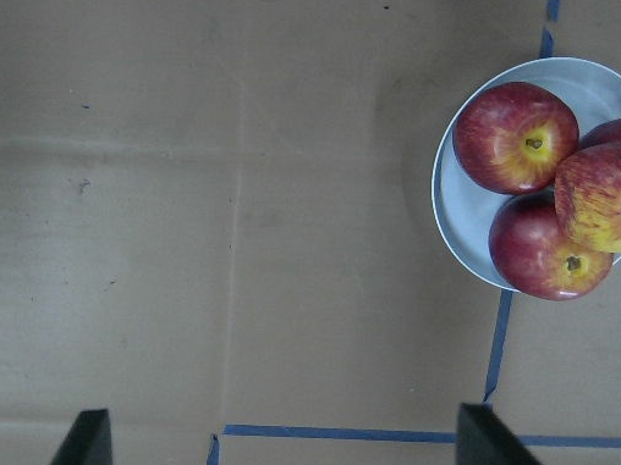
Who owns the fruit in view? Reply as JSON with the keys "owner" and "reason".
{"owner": null, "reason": "The photo can't show who owns it."}
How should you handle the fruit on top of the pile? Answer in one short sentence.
Grip it gently and lift it slowly so it doesn't bruise or make the others roll.
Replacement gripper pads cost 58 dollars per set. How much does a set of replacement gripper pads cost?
A set of replacement gripper pads costs 58 dollars.
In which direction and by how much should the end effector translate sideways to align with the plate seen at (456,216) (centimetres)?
right: 16.0 cm
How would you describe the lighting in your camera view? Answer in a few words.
Soft and rather dim.
